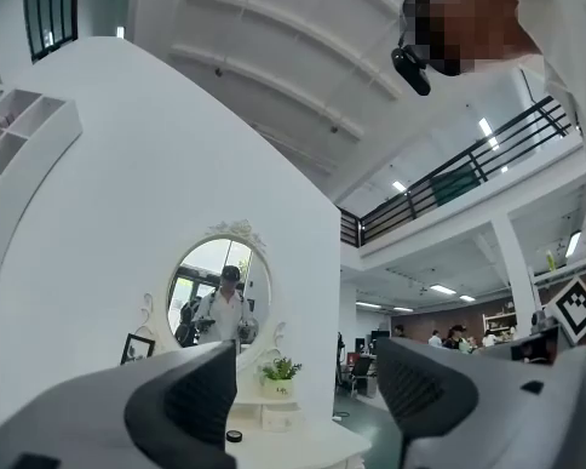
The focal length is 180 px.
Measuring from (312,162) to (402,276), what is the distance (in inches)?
158.44

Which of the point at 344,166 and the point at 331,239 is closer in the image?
the point at 331,239

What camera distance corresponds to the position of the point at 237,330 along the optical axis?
2.480ft

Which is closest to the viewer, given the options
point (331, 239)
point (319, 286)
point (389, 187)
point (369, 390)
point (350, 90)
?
point (319, 286)

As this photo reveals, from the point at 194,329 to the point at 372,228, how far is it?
11.625 feet

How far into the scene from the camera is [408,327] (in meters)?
4.80

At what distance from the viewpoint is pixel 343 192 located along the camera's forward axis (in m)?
5.02

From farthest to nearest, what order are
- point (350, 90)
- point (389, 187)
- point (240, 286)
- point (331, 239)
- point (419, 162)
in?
1. point (389, 187)
2. point (419, 162)
3. point (350, 90)
4. point (331, 239)
5. point (240, 286)

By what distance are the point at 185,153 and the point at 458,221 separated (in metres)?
2.93

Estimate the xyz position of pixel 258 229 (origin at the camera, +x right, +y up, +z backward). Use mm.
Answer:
(-190, 27, -1005)

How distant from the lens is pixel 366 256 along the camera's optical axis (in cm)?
336.9

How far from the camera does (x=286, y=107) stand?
4.29 metres

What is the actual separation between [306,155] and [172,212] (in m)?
5.00

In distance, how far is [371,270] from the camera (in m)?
3.40

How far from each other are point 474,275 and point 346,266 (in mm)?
3667

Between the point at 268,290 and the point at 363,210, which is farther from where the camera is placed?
the point at 363,210

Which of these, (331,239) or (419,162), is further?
(419,162)

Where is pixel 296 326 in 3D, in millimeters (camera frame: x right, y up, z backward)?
(11, -474, -872)

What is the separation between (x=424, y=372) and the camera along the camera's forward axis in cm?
4.4

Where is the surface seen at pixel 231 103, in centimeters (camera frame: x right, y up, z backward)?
(-164.4, 346.1, -424.3)

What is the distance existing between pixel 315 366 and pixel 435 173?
350.9 centimetres

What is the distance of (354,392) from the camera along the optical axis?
303.9 centimetres

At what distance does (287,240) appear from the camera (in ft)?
3.50
